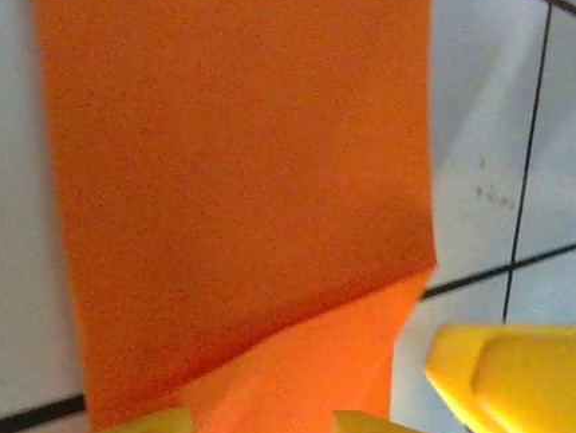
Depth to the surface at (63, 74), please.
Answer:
~3.2 inches
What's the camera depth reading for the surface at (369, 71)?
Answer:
~5.2 inches
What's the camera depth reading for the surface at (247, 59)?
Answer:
~4.2 inches
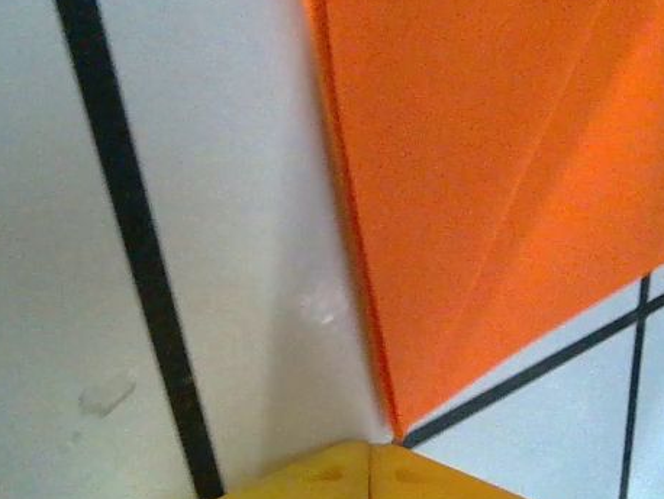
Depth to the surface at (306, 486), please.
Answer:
~2.9 inches
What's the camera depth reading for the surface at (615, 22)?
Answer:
~3.8 inches
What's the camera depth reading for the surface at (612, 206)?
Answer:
~4.3 inches
